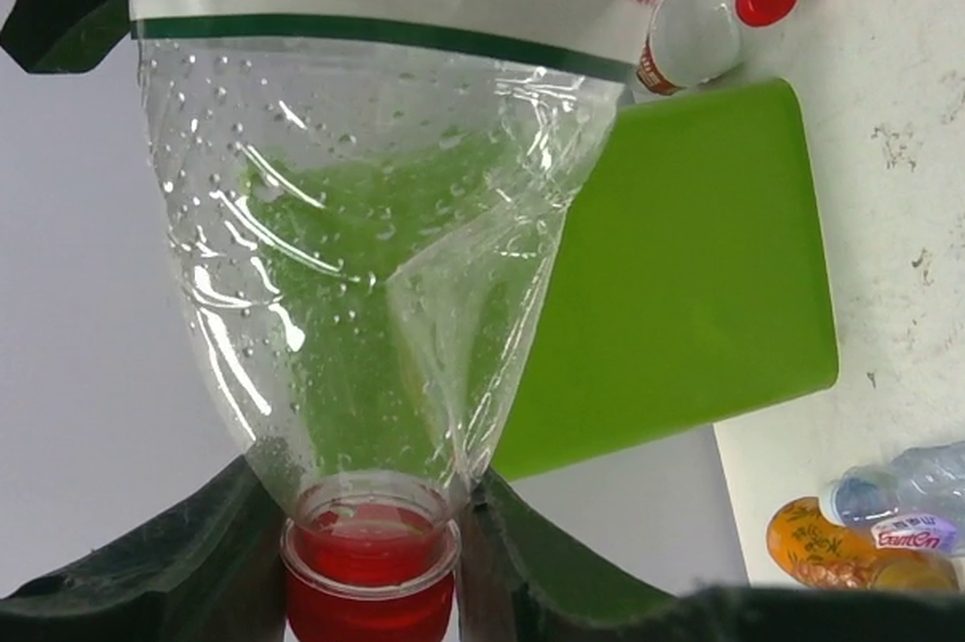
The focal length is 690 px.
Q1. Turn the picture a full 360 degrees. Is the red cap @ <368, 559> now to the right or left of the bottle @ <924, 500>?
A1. Left.

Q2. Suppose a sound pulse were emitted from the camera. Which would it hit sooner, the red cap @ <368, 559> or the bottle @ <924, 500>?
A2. The red cap.

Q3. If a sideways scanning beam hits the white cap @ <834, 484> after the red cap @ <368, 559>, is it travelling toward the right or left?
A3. Right.

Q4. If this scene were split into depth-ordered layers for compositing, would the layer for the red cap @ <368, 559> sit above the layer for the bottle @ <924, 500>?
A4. Yes.

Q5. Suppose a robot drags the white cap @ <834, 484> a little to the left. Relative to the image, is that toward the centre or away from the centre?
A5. Toward the centre.

